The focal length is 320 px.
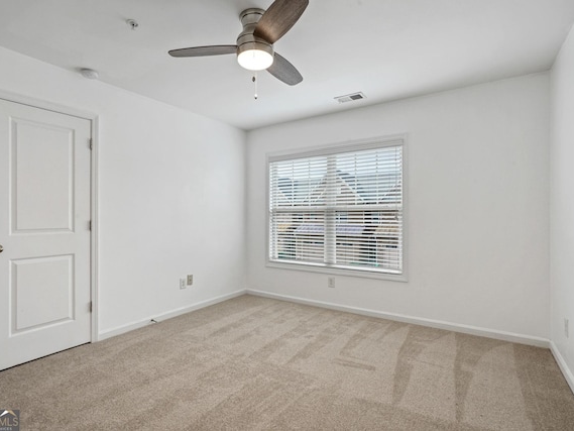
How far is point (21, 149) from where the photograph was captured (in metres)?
2.55

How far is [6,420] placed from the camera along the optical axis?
6.16ft

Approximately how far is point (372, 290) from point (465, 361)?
4.22 feet

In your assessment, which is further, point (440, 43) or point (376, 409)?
point (440, 43)

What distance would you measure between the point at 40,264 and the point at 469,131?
4.13m

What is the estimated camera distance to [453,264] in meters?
3.37

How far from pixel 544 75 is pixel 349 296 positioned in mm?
2909

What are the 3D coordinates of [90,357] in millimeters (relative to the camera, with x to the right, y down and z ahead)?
(-1654, 1194, 2684)

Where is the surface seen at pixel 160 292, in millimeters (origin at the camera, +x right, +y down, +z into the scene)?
(-1438, 872, 3659)

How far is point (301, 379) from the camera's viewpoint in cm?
238

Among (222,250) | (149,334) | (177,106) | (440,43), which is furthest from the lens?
(222,250)

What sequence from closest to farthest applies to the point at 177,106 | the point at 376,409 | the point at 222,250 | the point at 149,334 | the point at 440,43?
the point at 376,409
the point at 440,43
the point at 149,334
the point at 177,106
the point at 222,250

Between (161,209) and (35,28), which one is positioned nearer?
(35,28)

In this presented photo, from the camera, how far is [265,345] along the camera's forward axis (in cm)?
297

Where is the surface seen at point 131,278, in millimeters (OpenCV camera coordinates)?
(-1635, 656, 3369)

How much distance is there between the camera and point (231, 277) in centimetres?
464

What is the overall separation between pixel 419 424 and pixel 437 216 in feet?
7.03

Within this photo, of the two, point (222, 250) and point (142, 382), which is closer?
point (142, 382)

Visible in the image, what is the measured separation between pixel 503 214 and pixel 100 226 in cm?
385

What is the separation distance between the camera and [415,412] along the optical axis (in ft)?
6.56

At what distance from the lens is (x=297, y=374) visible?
243cm

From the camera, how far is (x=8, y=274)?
8.16ft

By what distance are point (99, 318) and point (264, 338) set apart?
160 centimetres
